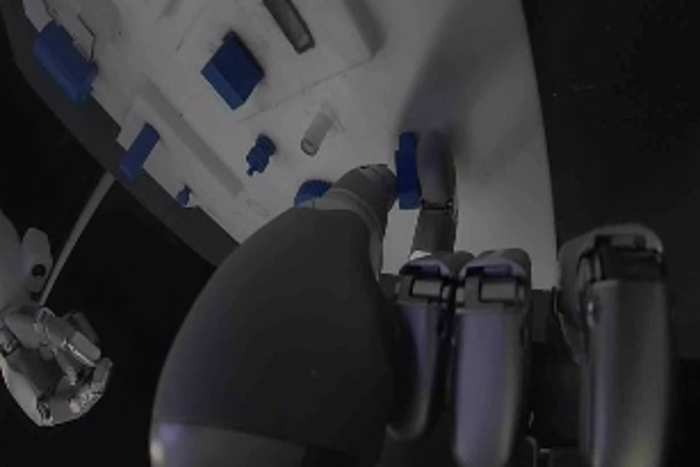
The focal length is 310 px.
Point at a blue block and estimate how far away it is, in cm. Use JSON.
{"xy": [233, 74], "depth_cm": 12.0}
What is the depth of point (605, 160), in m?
0.109
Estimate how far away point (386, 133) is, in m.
0.145
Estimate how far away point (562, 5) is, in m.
0.077
